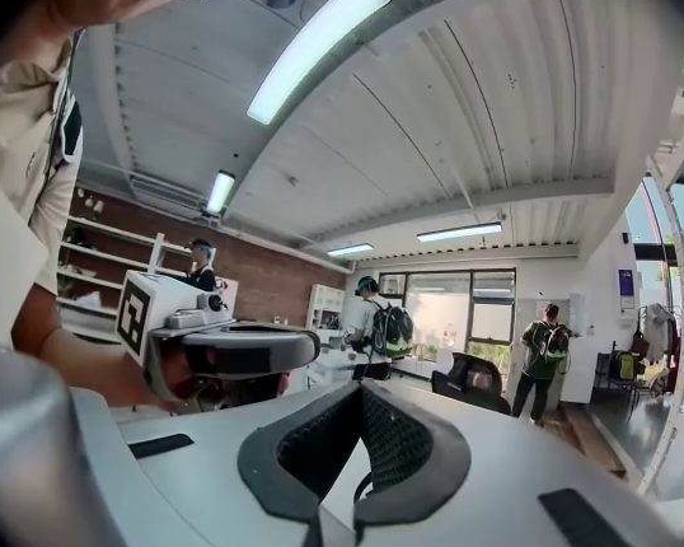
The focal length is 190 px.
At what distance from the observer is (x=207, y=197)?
322.2cm

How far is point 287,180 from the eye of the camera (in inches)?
101.64

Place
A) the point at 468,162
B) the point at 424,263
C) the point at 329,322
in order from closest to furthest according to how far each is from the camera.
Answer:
1. the point at 468,162
2. the point at 424,263
3. the point at 329,322

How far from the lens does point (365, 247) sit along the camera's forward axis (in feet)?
12.100

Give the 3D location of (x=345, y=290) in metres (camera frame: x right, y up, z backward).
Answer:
(0.093, -0.513, -5.756)

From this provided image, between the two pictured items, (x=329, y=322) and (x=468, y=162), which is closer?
(x=468, y=162)

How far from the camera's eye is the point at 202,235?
12.432 ft

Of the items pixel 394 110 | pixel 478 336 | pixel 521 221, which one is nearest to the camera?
pixel 394 110

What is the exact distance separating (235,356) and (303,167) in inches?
103.36

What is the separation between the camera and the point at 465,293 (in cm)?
378.2

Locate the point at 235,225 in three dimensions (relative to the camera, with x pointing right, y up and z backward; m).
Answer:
(-2.302, 1.048, -3.936)

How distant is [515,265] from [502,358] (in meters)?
1.893

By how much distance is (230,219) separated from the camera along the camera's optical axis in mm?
3876

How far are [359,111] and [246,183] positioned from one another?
69.61 inches

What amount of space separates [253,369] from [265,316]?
4.812m

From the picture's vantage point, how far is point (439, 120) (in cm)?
129.7

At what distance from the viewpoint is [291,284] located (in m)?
4.961

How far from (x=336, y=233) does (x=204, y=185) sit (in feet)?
8.423

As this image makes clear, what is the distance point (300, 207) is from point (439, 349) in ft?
13.378

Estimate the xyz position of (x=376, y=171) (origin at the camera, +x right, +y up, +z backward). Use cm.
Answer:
(39.7, 122.8, -215.3)

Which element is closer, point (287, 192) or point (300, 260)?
point (287, 192)

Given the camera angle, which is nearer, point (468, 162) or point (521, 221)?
point (468, 162)

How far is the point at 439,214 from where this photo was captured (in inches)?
92.02
